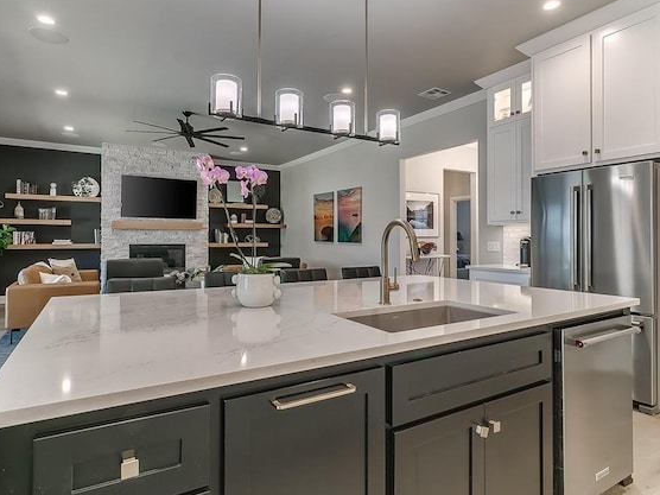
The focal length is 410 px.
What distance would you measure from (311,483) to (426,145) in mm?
4981

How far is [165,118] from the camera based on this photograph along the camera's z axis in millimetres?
5655

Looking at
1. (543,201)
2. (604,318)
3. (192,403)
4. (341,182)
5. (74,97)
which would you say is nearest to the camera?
(192,403)

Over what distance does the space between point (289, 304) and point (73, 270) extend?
18.2ft

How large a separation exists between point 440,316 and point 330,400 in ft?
3.51

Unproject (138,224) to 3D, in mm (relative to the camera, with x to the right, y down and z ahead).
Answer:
(-3572, -425, 7491)

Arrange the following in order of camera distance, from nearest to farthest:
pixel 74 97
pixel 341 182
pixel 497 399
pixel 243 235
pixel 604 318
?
pixel 497 399 → pixel 604 318 → pixel 74 97 → pixel 341 182 → pixel 243 235

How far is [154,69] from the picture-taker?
156 inches

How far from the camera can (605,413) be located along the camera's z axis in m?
1.80

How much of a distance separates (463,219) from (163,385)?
288 inches

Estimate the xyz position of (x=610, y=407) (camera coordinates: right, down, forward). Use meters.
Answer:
(1.21, 0.69, 1.82)

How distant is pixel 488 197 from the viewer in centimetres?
431

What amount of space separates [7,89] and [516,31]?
17.5 ft

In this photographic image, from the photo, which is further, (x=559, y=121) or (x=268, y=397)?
(x=559, y=121)

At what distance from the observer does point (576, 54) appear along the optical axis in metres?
3.20

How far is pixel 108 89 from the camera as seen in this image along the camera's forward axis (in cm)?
455

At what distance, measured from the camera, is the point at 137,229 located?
7.52m

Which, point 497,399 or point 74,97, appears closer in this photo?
point 497,399

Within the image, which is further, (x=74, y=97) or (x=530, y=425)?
(x=74, y=97)

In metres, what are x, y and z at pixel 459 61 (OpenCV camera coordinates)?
(1.21, -1.74, 3.81)

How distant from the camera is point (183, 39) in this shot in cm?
336

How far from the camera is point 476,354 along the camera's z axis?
136 centimetres

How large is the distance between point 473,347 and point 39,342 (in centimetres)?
130
